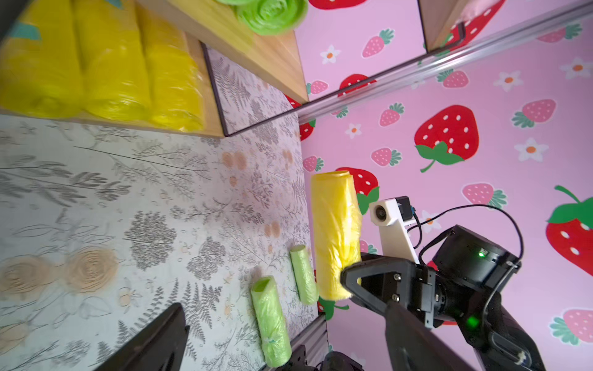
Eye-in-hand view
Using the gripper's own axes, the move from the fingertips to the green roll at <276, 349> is 2.1 cm to the left, 30.5 cm down and 14.5 cm forward.
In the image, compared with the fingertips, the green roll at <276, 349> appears lower.
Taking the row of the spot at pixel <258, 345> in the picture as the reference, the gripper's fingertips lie above it.
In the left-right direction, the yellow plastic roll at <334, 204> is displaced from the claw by 4.7 cm to the right.
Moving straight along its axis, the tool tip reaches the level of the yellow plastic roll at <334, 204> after 12.4 cm.
